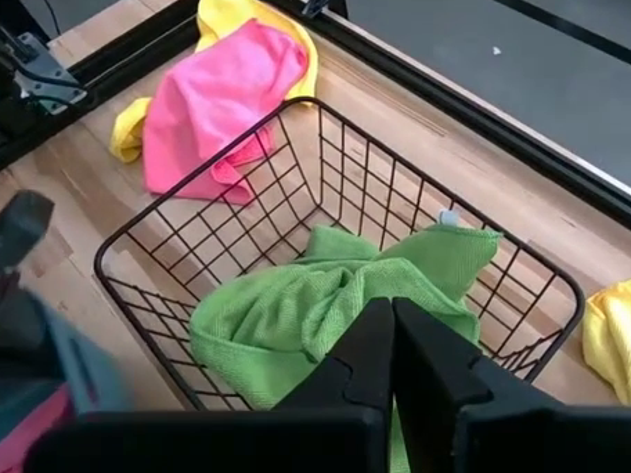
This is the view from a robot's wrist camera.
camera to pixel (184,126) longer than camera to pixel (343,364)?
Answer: yep
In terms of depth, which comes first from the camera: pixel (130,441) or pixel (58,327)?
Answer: pixel (130,441)
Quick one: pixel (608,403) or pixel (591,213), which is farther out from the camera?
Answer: pixel (591,213)
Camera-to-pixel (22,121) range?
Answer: ~578 millimetres
